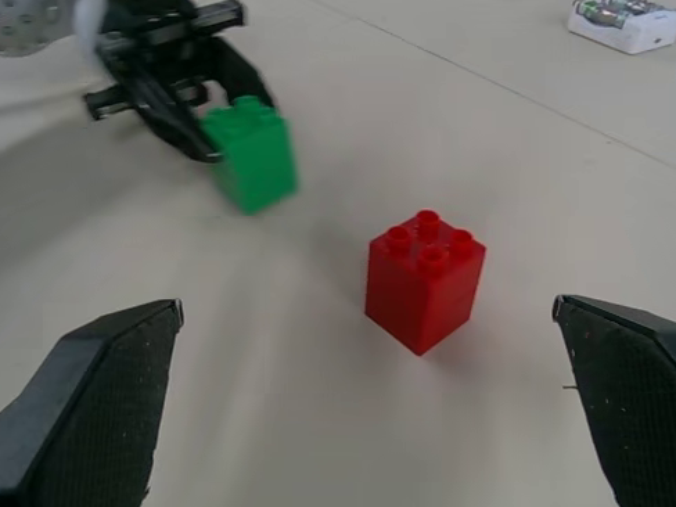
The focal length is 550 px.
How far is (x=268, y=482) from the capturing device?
0.535 ft

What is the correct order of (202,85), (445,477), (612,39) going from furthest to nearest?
1. (612,39)
2. (202,85)
3. (445,477)

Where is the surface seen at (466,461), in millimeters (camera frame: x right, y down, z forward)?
(40, 65, 168)

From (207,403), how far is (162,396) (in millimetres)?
99

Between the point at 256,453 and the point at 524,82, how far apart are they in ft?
1.093

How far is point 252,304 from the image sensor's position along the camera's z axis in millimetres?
222

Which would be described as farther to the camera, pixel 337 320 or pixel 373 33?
pixel 373 33

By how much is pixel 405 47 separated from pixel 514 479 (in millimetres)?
365

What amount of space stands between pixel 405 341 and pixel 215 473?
82mm

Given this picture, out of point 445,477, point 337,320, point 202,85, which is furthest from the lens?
point 202,85

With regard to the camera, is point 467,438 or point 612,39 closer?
point 467,438

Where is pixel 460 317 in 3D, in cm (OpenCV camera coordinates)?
(4.7, 2.5, 20.9)

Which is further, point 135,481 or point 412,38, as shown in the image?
point 412,38

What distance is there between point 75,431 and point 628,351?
7.4 centimetres

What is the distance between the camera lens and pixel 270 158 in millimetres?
258

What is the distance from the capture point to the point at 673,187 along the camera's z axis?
0.289 metres

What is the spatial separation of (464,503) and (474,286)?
0.077m

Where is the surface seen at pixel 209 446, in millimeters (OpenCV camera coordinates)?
(-41, 62, 172)

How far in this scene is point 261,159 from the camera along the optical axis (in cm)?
25.5

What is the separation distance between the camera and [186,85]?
303 millimetres

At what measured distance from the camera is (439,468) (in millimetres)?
166

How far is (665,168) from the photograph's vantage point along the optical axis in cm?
30.5

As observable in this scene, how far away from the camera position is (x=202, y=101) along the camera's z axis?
32.5 cm
